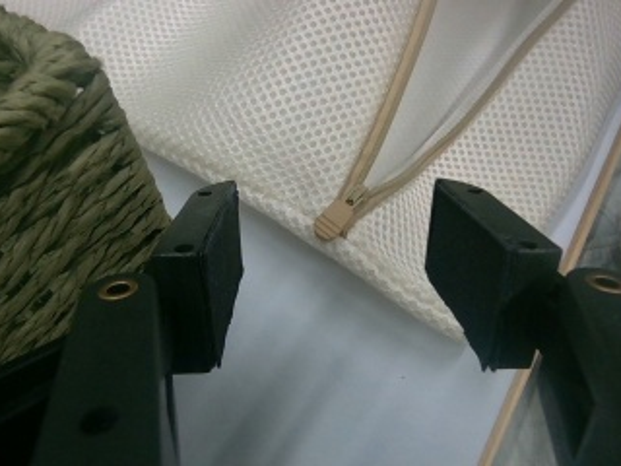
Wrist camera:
State how much farther from the camera the spot at pixel column 278, row 369 is than the spot at pixel column 538, row 298.
A: 9.3 inches B: 5.5 inches C: 15.7 inches D: 3.2 inches
=> D
the depth at the spot at pixel column 620, row 146?
A: 9.6 inches B: 2.1 inches C: 4.5 inches
=> A
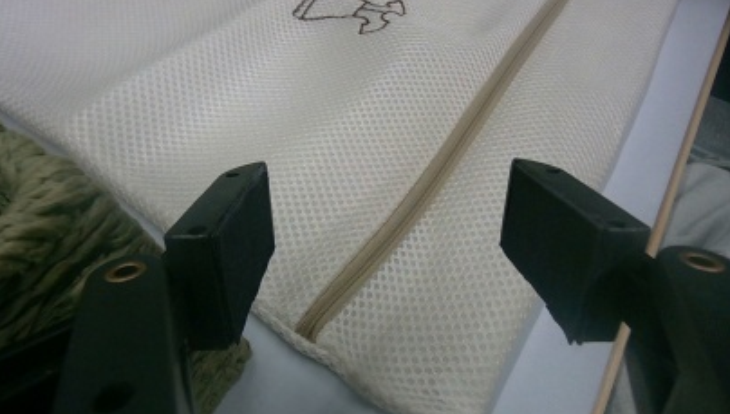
State how much farther from the camera the spot at pixel column 526, row 114 is than the spot at pixel column 497, row 225.
A: 0.8 inches B: 0.4 inches C: 1.6 inches
=> C
the depth at the spot at pixel column 452, row 208?
A: 4.2 inches B: 7.6 inches
=> B
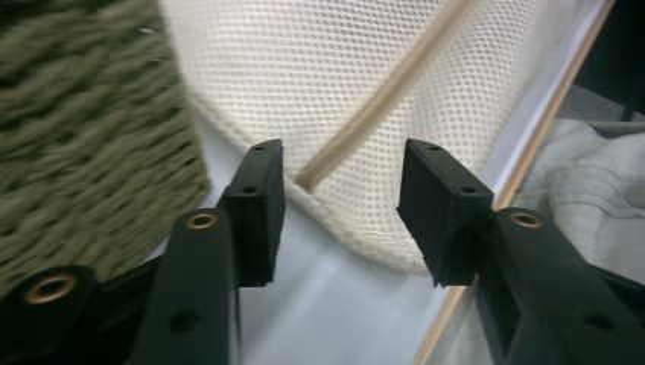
State how much farther from the camera the spot at pixel column 251, row 137 is than the spot at pixel column 133, row 60.
A: 2.4 inches B: 3.7 inches
=> B
the depth at the spot at pixel column 519, row 92?
A: 4.9 inches B: 9.0 inches
=> B
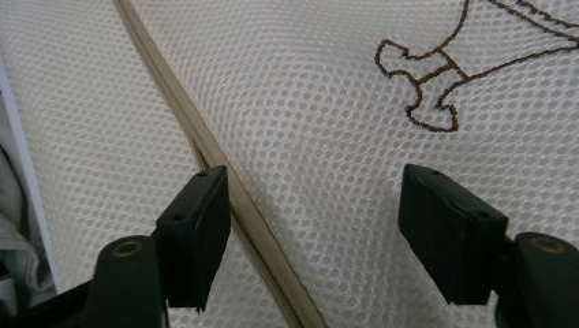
State how much farther from the camera the spot at pixel column 329, row 315 is than the spot at pixel column 452, row 256.
A: 3.8 inches B: 1.8 inches C: 7.8 inches
=> B
the depth at the spot at pixel column 484, row 284?
A: 9.0 inches B: 2.6 inches C: 1.4 inches D: 4.9 inches
=> B
